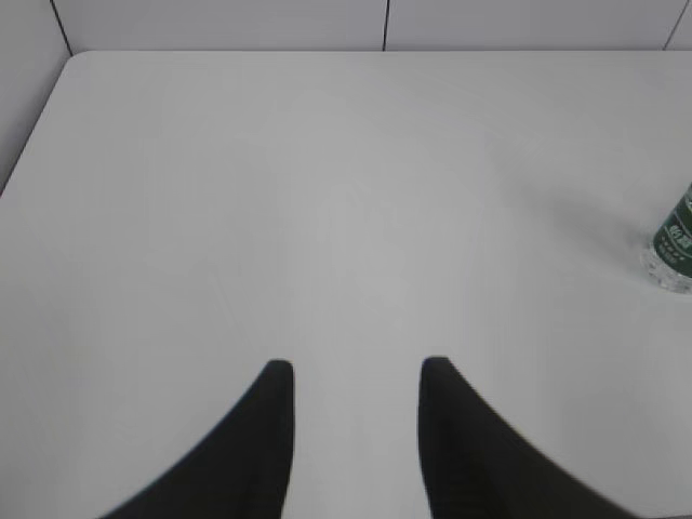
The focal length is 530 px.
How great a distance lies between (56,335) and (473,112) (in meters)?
0.445

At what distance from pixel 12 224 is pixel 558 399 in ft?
1.421

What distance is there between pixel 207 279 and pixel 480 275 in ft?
0.701

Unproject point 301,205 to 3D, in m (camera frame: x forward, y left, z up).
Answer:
(0.465, 0.043, 0.034)

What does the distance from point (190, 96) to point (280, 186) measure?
17.3 cm

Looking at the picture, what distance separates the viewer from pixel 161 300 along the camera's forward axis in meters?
0.389

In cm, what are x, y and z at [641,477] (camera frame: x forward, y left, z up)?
(32.2, -17.6, -14.0)

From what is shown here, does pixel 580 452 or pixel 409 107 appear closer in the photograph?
pixel 580 452

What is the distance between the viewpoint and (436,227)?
45.6 centimetres

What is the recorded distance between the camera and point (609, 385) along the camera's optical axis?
363mm

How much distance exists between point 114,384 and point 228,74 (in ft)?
1.257

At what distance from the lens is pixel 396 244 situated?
439mm

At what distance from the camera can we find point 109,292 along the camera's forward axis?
1.284 feet

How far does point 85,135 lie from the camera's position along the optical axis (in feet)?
1.681

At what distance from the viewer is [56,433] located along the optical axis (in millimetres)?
320

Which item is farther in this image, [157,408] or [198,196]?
[198,196]

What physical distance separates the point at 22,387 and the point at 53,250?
118 millimetres

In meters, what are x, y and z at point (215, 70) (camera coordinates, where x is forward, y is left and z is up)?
(0.606, 0.152, 0.197)

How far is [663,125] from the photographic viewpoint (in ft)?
1.900

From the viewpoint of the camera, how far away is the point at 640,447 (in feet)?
1.098

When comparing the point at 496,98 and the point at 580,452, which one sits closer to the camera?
the point at 580,452
